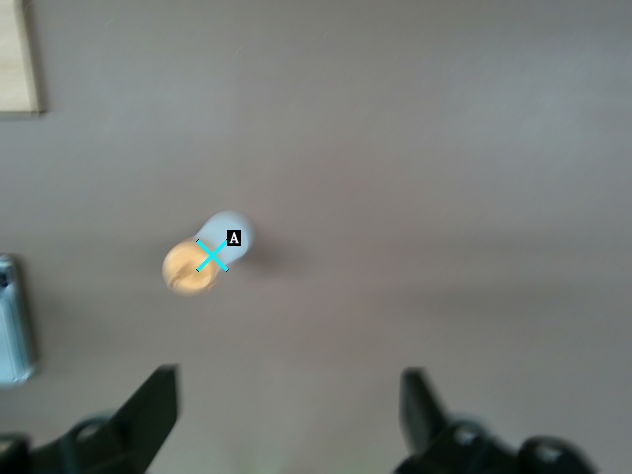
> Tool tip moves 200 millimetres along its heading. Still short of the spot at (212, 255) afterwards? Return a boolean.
True
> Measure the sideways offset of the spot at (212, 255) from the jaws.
101 millimetres to the left
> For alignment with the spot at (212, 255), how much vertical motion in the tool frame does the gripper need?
13 millimetres up
